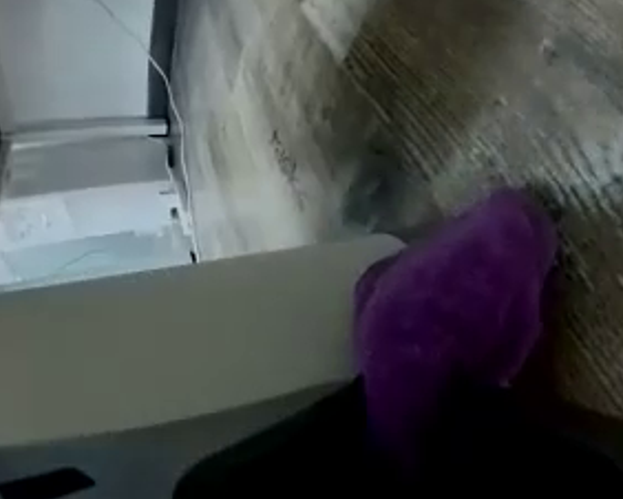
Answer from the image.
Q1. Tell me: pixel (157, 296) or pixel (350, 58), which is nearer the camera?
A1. pixel (157, 296)

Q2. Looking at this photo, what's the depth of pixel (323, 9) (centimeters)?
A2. 23.3cm

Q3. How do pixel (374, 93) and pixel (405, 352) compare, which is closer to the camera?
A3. pixel (405, 352)

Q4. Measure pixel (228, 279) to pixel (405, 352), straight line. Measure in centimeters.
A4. 8.5cm

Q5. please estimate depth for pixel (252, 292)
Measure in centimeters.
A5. 14.3cm

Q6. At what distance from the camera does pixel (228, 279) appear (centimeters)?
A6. 14.8cm

